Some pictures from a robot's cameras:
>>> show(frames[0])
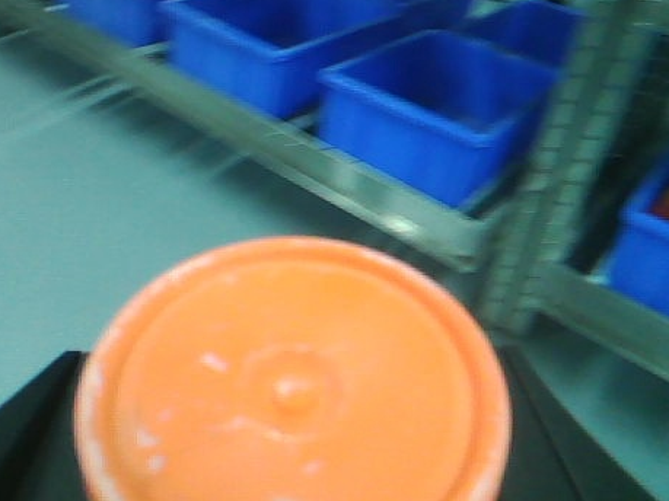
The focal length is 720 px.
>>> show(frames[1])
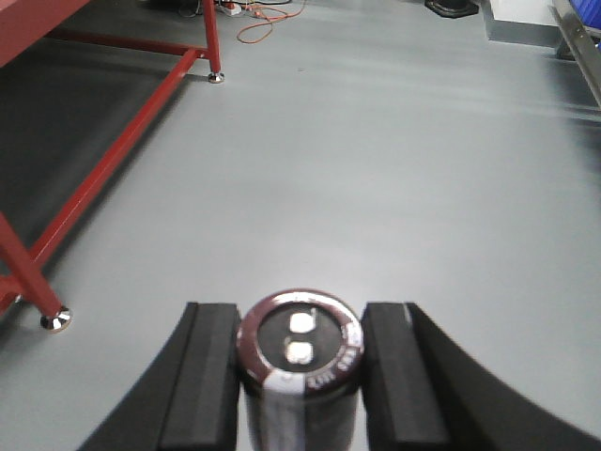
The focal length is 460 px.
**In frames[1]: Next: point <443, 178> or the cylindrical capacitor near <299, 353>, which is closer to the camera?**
The cylindrical capacitor near <299, 353>

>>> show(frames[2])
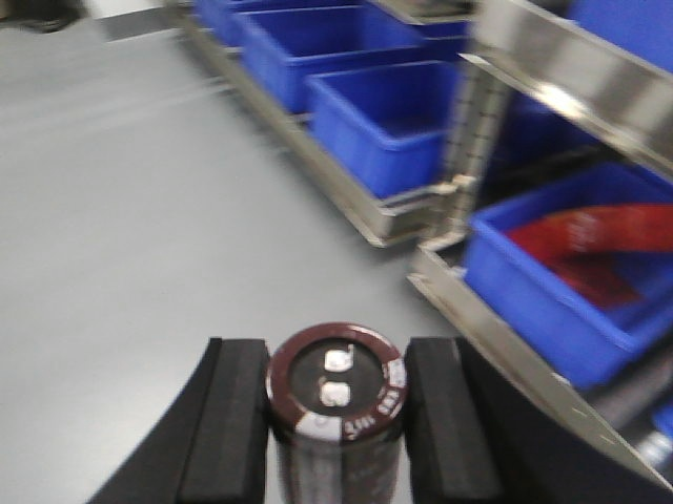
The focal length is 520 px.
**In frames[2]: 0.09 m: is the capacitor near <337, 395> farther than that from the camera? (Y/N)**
Y

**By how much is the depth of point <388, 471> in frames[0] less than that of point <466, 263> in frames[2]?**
0.96 m

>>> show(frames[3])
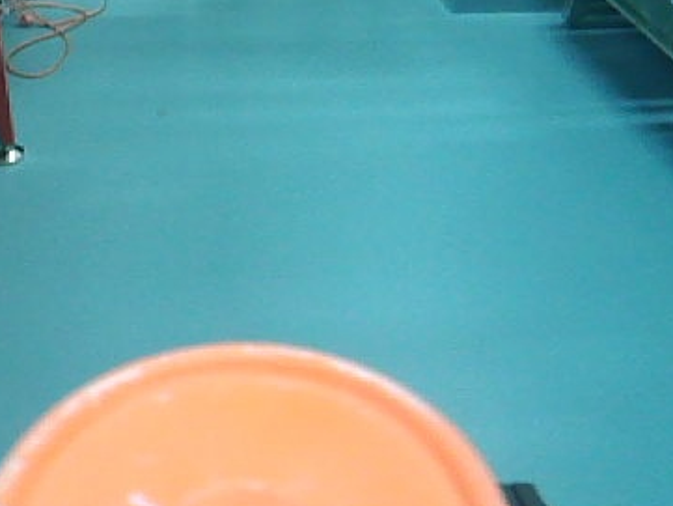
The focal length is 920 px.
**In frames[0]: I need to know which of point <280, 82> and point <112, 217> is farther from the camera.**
Point <112, 217>

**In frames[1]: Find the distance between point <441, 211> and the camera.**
1.60 m

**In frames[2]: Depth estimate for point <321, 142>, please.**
1.33 m

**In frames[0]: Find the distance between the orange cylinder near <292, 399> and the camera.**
0.09 m

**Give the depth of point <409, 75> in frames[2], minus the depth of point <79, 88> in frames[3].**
-0.82 m

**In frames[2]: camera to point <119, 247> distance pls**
1.55 m

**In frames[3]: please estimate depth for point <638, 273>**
1.94 m

